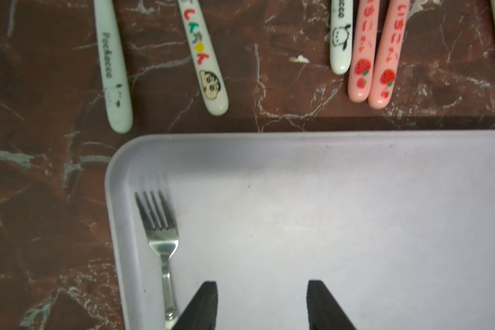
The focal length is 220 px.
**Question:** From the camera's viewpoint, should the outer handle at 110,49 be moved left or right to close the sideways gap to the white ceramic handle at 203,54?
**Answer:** Right.

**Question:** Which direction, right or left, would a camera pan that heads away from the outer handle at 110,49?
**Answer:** Right.

